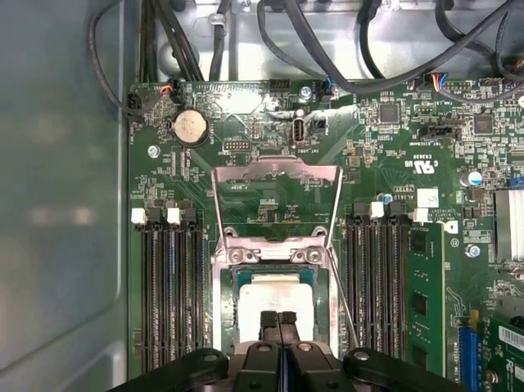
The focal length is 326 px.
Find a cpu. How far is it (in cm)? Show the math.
Location: (275, 297)
Edges: (237, 309), (313, 306)
Size in pixels = sqrt((313 - 237)^2 + (309 - 306)^2) = 76 px
Physical size: about 4.4 cm
Distance = focal length * physical size / size in pixels = 326 * 4.4 / 76 = 18.9 cm
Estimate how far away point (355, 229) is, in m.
0.196
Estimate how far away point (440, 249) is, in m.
0.164
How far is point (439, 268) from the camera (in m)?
0.165
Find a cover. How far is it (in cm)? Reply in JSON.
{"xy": [246, 173], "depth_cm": 19.5}
